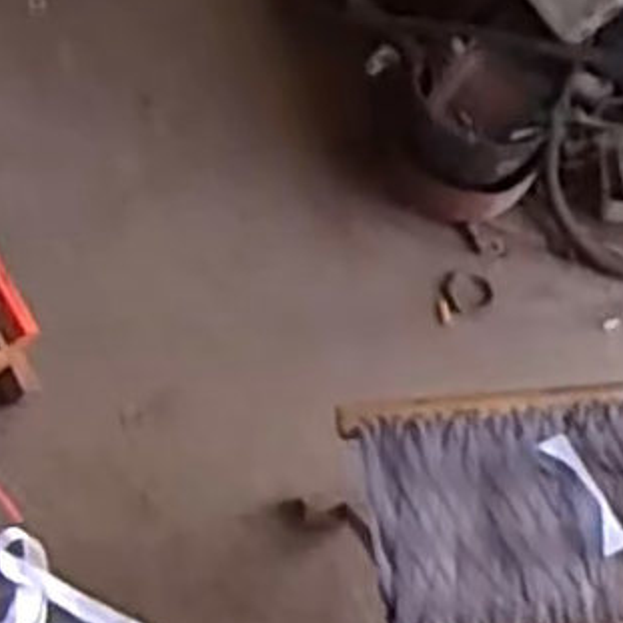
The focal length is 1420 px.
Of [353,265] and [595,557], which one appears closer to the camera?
[595,557]

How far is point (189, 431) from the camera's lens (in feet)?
5.24

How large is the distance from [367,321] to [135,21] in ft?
1.77

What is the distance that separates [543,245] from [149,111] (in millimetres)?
544

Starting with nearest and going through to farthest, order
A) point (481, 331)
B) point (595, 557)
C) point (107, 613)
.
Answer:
point (595, 557) → point (107, 613) → point (481, 331)

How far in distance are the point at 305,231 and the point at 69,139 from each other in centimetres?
33.6

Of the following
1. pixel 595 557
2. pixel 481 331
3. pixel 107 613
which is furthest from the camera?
pixel 481 331

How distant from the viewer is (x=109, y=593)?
1.53m

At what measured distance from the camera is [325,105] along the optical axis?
1.89m

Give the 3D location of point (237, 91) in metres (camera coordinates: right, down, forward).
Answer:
(-0.100, -0.295, 1.901)

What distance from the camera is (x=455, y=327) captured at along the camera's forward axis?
1757mm

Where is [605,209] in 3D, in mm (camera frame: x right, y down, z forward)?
(367, -128, 1820)

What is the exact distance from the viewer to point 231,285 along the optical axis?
179.1 centimetres

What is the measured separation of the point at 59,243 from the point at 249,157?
0.906ft

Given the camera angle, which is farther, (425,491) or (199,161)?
(199,161)

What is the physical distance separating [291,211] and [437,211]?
0.19 metres

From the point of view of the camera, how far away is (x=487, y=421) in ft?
4.55

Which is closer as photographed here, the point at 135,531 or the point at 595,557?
the point at 595,557

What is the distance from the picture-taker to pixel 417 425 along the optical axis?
1369 millimetres

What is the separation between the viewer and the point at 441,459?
1363 millimetres

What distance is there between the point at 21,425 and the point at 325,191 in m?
0.51

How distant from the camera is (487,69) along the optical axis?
1.76 metres

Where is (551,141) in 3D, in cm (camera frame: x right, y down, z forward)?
(29.0, -20.6, 175.6)
